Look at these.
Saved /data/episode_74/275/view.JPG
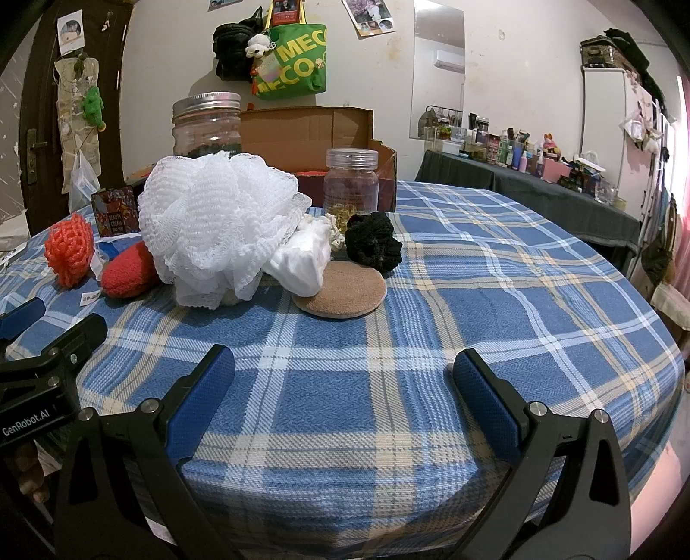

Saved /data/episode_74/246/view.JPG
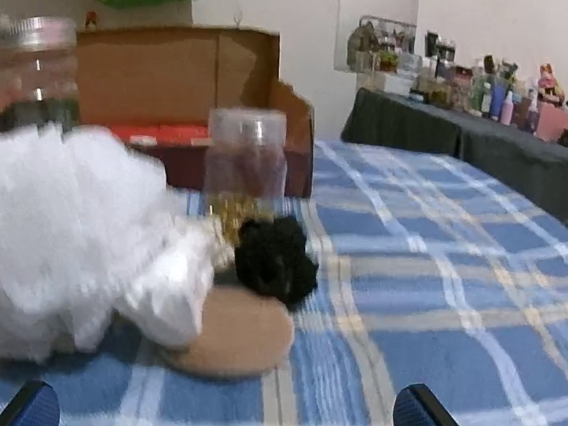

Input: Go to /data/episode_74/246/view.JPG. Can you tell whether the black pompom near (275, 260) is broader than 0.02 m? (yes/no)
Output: yes
